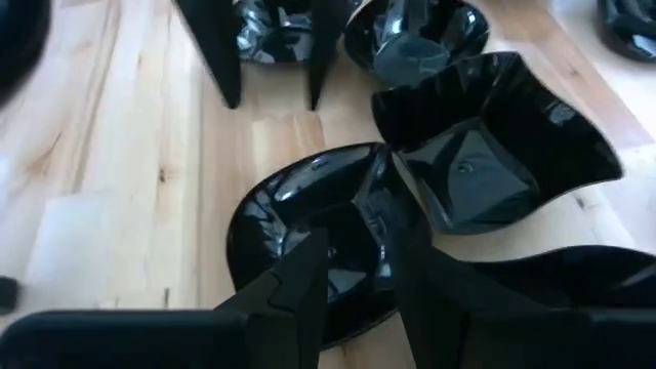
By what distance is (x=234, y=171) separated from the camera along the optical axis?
0.20 meters

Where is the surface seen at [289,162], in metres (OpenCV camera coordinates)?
(-0.024, -0.015, 0.199)

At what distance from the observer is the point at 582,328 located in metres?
0.04

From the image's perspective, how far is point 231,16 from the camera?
0.13 metres

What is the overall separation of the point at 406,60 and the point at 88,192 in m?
0.21

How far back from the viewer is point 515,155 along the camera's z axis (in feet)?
0.56

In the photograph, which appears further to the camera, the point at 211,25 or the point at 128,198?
the point at 128,198

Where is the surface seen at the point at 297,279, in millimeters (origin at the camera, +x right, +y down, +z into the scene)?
(-7, 19, 71)

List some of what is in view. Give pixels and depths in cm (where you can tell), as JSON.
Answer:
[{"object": "wavy square plate", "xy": [502, 145], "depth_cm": 17.8}, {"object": "roundish plate", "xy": [296, 231]}]

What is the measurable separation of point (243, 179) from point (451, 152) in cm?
12.0

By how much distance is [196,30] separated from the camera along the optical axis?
4.86 inches

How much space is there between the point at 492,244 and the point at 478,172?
0.04 metres

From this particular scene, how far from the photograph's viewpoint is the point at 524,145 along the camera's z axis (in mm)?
168

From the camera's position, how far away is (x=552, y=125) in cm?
15.7

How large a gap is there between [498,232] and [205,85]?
0.21m

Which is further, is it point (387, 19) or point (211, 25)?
point (387, 19)

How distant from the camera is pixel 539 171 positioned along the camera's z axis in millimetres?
162

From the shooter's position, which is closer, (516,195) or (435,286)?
(435,286)
